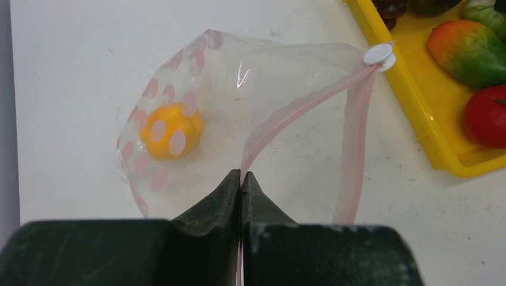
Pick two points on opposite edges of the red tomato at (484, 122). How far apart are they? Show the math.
Real span ≈ 7.0 cm
Edge pixels: (484, 89), (484, 146)
Span in pixels = 146 − 89 = 57 px
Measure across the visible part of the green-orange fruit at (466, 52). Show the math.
Real span ≈ 8.1 cm
Edge pixels: (466, 20), (466, 83)
Span in pixels = 83 − 20 = 63 px
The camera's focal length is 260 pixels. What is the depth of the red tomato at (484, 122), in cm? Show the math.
Distance from the camera = focal length × real span / span in pixels = 260 × 7.0 / 57 = 31.9 cm
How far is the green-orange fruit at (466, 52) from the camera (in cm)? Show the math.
Distance from the camera = focal length × real span / span in pixels = 260 × 8.1 / 63 = 33.4 cm
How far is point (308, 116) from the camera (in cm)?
39.0
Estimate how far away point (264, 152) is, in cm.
38.5
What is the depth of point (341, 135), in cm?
37.7
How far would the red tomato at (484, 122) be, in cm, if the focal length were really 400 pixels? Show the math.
Distance from the camera = focal length × real span / span in pixels = 400 × 7.0 / 57 = 49.1 cm
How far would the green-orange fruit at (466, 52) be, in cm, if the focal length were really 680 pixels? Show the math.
Distance from the camera = focal length × real span / span in pixels = 680 × 8.1 / 63 = 87.4 cm
